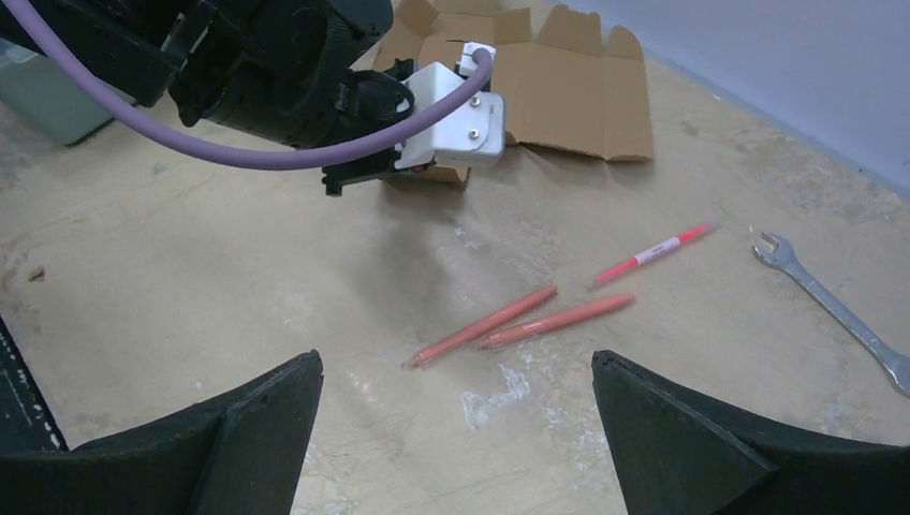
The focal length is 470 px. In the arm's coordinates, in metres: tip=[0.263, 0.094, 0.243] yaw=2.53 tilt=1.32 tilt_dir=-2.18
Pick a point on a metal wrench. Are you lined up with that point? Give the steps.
Metal wrench: pixel (832, 306)
Going straight down, the gripper lands at: (462, 449)
Offset right in the picture: about 0.324 m
Offset up in the picture: about 0.116 m
Picture right, in the arm's axes = (cos(yaw), sin(yaw)) = (cos(2.53), sin(2.53)) = (-0.819, 0.574)
Picture up, in the arm's axes = (-sin(yaw), cos(yaw)) = (-0.574, -0.819)
Move = offset right * picture right + offset up * picture up = 0.324 * (-0.819, 0.574) + 0.116 * (-0.574, -0.819) = (-0.332, 0.091) m
New position = tip + move = (0.263, 0.094) + (-0.332, 0.091) = (-0.069, 0.185) m
Distance to move = sqrt((-0.332)^2 + 0.091^2) = 0.344 m
Lined up (within 0.02 m)? 0.344 >= 0.02, so no
